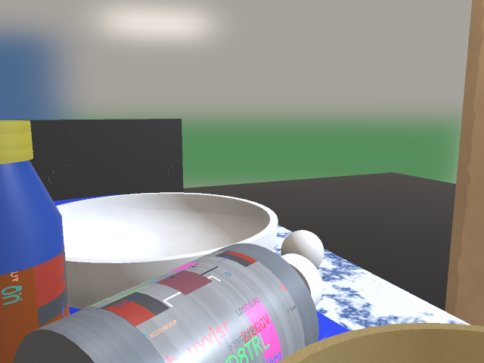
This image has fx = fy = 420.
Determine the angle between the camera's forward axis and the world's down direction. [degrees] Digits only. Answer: 80
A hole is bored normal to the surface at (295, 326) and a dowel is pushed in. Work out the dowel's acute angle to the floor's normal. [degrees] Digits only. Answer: 72
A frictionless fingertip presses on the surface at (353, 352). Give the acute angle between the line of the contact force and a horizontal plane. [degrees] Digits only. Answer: 5
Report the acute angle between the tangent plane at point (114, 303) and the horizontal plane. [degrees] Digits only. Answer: 8
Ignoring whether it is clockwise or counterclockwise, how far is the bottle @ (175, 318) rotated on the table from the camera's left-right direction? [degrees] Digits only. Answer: 55
